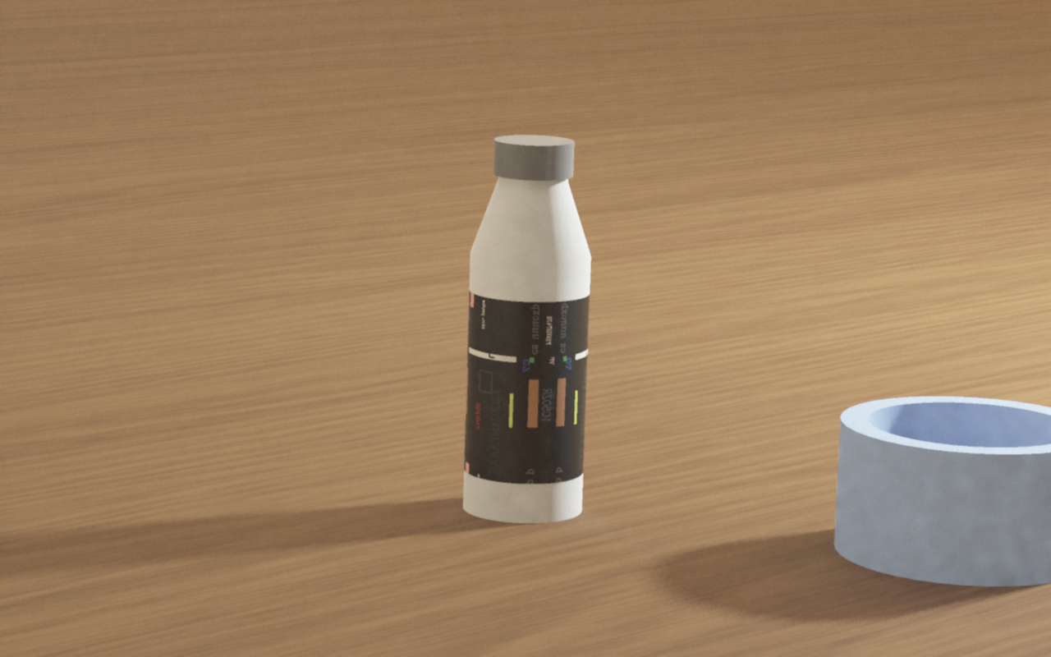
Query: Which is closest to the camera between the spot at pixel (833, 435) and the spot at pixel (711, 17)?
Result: the spot at pixel (833, 435)
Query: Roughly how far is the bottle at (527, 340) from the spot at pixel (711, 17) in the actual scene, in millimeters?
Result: 2168 mm
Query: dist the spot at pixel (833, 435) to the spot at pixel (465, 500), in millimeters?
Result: 216 mm
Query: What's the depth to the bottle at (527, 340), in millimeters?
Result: 1166 mm
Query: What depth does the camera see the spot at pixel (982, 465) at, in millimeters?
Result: 1104 mm
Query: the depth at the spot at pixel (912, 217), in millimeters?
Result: 1966 mm
